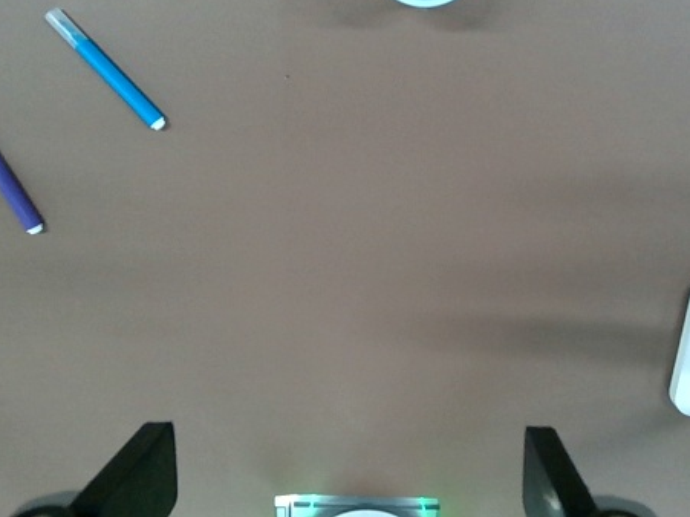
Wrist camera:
Looking through the camera, the point at (22,150) is about 59 cm away.
Going straight from the point at (253,280) to the point at (294,444) covers 21 cm.
Between the point at (582,123) and the point at (22,150), the distance is 54 cm.
Looking at the point at (345,503) and the point at (3,61), the one further back is the point at (345,503).
Of the point at (253,280) and the point at (582,123), the one with the larger depth is the point at (253,280).
The point at (432,254) and the point at (3,61) are 44 cm apart.
Depth-wise, of the point at (432,254) and the point at (294,444), the nearer is the point at (432,254).
